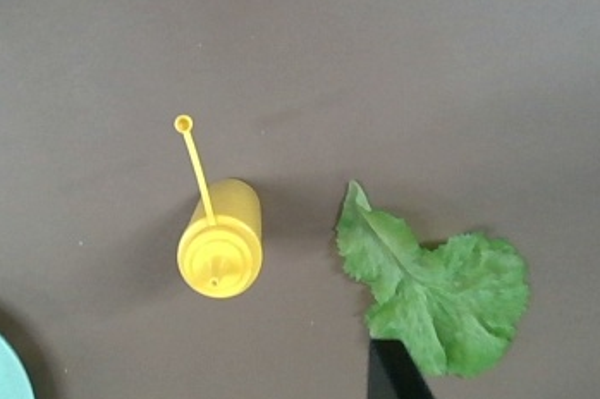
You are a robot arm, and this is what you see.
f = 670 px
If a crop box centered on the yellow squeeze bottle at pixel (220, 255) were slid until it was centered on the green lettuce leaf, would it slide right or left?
right
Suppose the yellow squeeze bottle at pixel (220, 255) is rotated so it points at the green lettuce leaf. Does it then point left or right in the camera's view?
right
